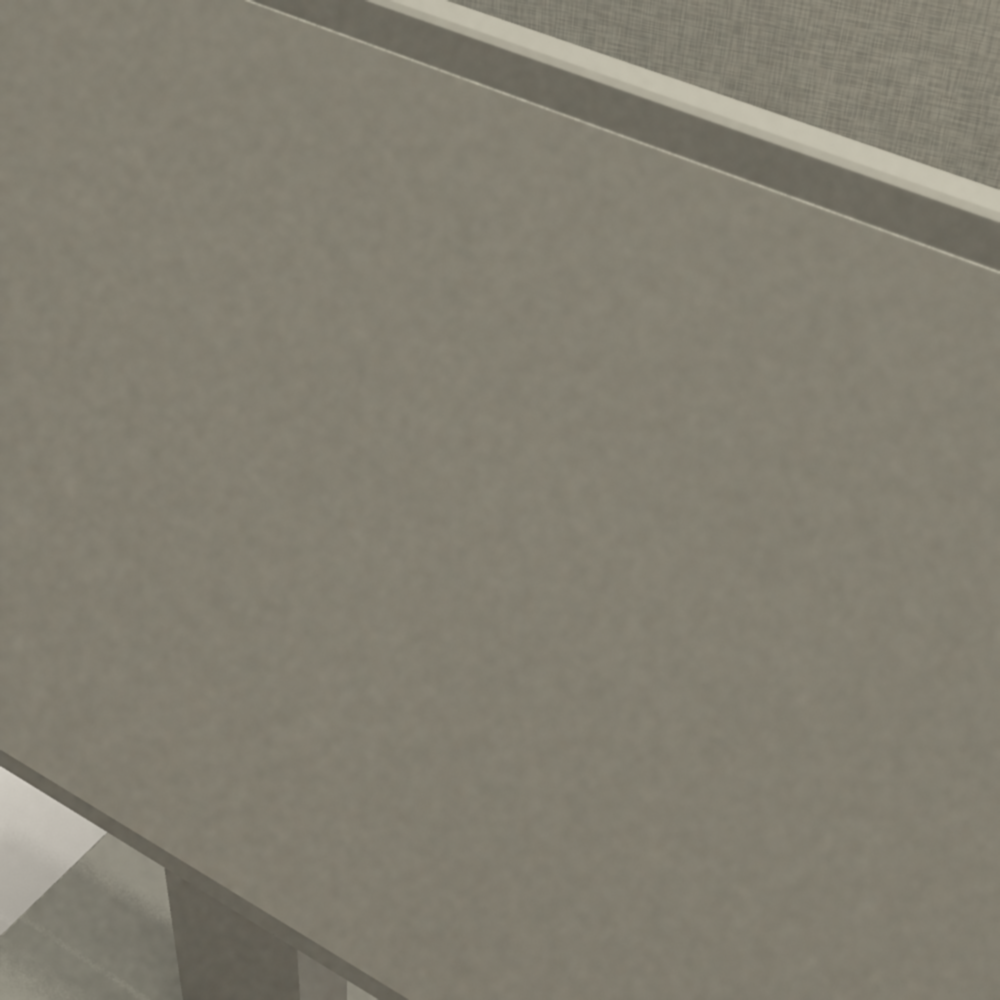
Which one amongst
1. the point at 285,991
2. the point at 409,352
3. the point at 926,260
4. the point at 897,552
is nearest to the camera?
the point at 926,260

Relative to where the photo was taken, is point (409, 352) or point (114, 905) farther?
point (114, 905)

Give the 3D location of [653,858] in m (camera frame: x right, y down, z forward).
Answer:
(0.035, 0.082, 0.397)

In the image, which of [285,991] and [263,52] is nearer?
[263,52]

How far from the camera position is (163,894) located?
0.672 metres

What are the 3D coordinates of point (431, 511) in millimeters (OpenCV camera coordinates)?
(-15, 2, 371)

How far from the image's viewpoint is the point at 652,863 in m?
0.398

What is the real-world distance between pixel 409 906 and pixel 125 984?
0.708 feet

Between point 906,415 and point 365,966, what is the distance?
0.286 metres

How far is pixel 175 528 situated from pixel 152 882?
0.288 m

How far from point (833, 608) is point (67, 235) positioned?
190 millimetres

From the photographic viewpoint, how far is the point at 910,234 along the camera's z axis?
268 mm

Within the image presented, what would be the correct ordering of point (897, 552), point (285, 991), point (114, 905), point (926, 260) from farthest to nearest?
point (114, 905), point (285, 991), point (897, 552), point (926, 260)

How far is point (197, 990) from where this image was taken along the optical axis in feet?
2.000

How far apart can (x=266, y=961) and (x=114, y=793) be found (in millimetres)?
80

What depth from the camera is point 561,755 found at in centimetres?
39.4

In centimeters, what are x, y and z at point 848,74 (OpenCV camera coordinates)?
(22.1, -27.0, 109.9)

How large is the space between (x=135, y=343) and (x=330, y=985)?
0.276 meters

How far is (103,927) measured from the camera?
659 millimetres

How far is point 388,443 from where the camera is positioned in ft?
1.202

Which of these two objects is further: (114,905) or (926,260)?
(114,905)

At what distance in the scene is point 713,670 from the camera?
13.76 inches

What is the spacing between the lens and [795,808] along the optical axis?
359 mm
